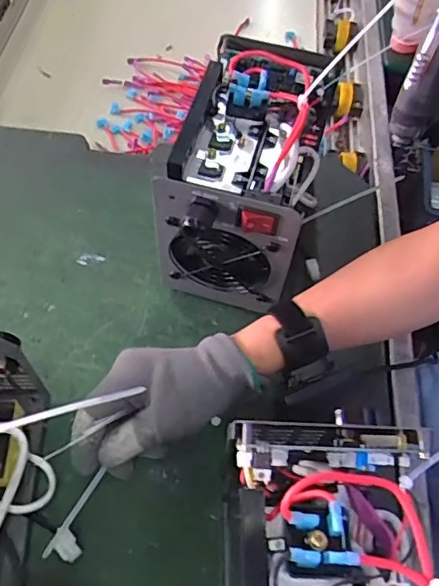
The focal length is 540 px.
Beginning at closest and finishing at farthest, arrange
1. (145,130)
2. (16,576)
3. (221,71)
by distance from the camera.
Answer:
1. (16,576)
2. (221,71)
3. (145,130)

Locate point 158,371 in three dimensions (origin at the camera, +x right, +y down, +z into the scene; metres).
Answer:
(-0.043, 0.055, 0.383)

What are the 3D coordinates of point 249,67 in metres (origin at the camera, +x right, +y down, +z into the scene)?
(0.027, -0.207, 0.486)

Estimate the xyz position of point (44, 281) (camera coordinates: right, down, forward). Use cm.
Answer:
(-17.6, -1.1, 53.7)

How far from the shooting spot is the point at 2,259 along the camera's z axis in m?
0.548

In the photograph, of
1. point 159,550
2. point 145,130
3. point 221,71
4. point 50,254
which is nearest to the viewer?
point 159,550

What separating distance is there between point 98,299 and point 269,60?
0.901 feet

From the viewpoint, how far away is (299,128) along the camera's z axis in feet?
1.414

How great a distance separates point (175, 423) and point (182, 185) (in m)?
0.172

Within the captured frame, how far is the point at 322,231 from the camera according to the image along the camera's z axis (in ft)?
1.833

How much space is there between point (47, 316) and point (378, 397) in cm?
31.5

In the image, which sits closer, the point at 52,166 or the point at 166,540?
the point at 166,540

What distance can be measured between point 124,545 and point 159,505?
0.128 ft

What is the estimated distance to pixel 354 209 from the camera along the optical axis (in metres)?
0.550

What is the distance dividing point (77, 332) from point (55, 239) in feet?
0.376

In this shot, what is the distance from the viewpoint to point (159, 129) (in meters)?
0.764

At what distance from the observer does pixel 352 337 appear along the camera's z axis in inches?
17.04

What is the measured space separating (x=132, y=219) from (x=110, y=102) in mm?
314

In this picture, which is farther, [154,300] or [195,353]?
[154,300]

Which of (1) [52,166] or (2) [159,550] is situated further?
(1) [52,166]

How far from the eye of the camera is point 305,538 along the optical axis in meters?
0.289

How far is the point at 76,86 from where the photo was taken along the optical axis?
31.93 inches

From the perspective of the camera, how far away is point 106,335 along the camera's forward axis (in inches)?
20.05
